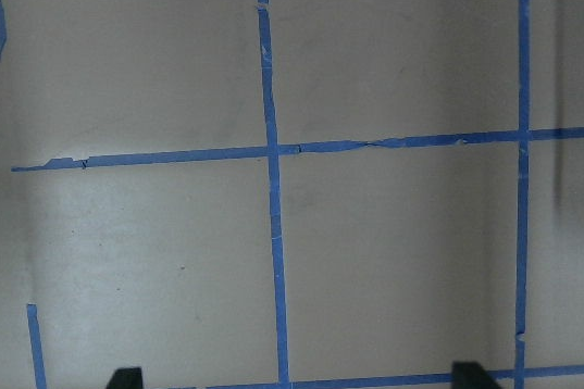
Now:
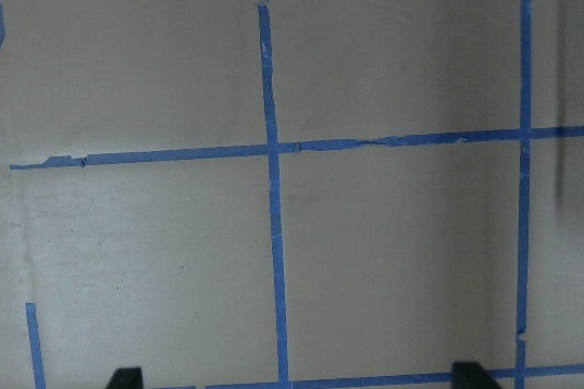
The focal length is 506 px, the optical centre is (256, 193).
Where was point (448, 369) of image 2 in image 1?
[448, 370]
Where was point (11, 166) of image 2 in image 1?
[12, 168]
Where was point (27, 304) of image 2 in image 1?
[28, 306]
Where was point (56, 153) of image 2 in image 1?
[57, 155]
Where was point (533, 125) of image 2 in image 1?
[531, 127]
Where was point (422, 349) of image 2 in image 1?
[422, 350]
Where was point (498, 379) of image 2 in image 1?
[498, 380]
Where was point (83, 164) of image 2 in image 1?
[84, 166]
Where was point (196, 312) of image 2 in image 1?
[196, 313]
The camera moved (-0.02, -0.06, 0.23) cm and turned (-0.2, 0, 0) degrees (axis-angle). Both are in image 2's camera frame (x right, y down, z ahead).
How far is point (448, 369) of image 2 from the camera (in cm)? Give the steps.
In image 1: (448, 370)
Lens distortion: small
Corrected for the turn = (448, 370) rotated by (0.2, 0, 0) degrees = (448, 368)
Disparity in y = 368 − 369 = -1 px, too small to triangulate
Depth by eye ≈ 50.6 cm
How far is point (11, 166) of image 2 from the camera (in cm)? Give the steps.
In image 1: (12, 168)
Lens distortion: small
Corrected for the turn = (12, 168) rotated by (0.2, 0, 0) degrees = (12, 166)
Disparity in x = 12 − 11 = 1 px, too small to triangulate
Depth by eye ≈ 48.0 cm
